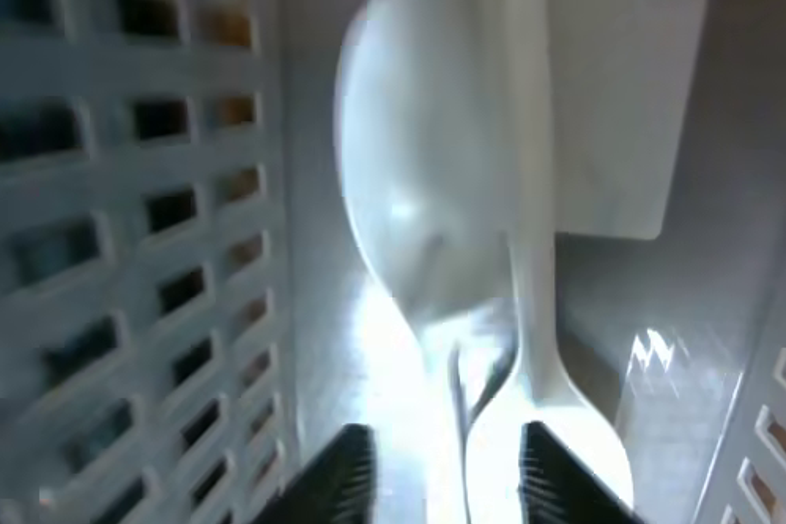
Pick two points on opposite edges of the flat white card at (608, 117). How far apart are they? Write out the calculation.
True span ≈ 2.4 cm
Edge pixels: (556, 117), (684, 117)
Span in the image = 684 - 556 = 128 px
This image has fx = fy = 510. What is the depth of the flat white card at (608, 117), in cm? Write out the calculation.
Distance = focal length × true span / span in the image = 510 × 2.4 / 128 = 9.6 cm
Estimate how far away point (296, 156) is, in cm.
10.8
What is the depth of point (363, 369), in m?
0.124
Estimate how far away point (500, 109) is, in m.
0.097
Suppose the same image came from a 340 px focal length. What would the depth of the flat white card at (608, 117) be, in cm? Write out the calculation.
Distance = focal length × true span / span in the image = 340 × 2.4 / 128 = 6.4 cm
